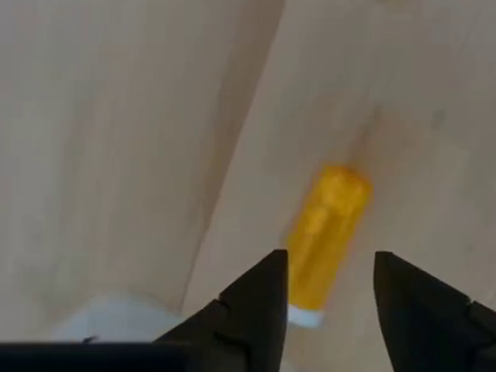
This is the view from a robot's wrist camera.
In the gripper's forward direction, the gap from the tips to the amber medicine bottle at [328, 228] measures 5.9 centimeters.
